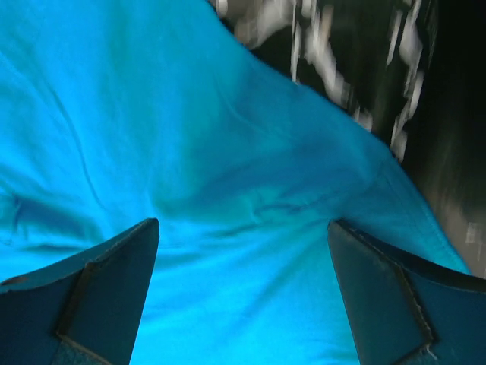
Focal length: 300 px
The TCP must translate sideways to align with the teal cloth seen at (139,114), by 2 inches to the left.
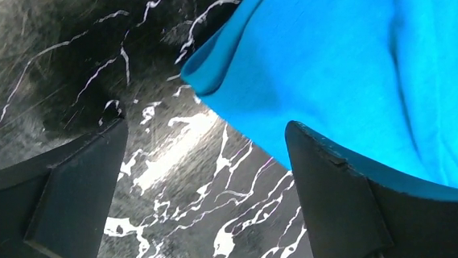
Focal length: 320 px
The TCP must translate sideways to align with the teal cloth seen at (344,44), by 3 inches to the right.
